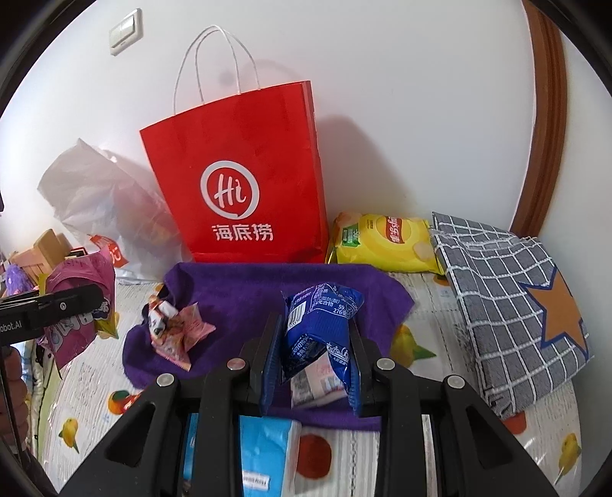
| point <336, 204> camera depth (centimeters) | 41.7 |
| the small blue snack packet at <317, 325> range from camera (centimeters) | 9.4 |
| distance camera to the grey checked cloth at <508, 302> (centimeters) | 25.4 |
